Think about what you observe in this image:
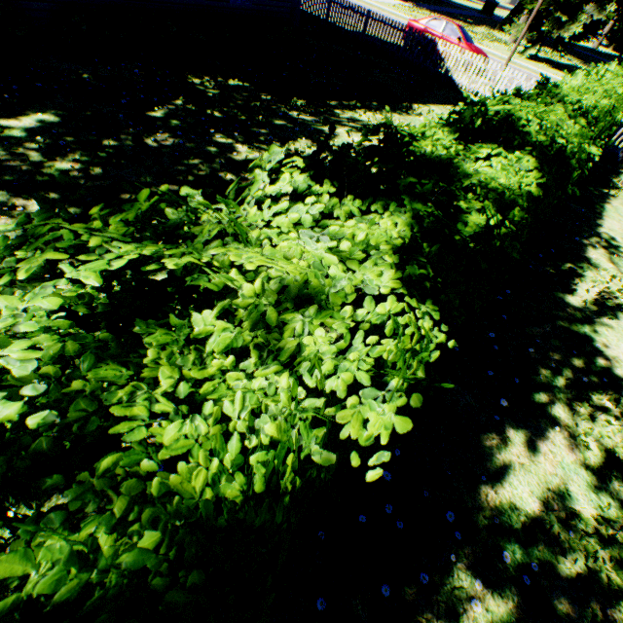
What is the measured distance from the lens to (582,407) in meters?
4.24

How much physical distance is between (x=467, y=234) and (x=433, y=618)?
3.10 metres

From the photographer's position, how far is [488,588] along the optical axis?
2.75 metres

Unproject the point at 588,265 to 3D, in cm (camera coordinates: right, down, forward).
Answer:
(595, -99, 669)

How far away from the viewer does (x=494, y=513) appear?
3156mm

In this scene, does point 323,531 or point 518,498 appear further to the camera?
point 518,498

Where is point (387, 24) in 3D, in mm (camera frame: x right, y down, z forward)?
(3674, -13783, 14977)

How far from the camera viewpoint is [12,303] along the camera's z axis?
3.13 feet

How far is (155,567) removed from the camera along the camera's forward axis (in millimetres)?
751

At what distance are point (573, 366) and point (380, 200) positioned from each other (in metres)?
4.61

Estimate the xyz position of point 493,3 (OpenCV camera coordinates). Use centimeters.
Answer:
(2812, -4772, 4825)

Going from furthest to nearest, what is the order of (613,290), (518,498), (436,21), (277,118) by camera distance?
(436,21), (277,118), (613,290), (518,498)

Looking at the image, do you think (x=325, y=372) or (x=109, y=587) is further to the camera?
(x=325, y=372)

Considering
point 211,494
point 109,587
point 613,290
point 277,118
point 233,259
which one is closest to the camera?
point 109,587

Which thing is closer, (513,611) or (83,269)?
(83,269)

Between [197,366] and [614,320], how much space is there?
7.40 metres

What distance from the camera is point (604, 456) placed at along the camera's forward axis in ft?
12.6

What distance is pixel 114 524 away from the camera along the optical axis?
0.77m

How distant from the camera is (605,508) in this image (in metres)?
3.42

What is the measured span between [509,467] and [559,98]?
5528 mm

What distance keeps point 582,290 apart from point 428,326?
21.4 ft

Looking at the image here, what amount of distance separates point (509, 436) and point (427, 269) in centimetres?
311

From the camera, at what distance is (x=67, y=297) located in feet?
3.69
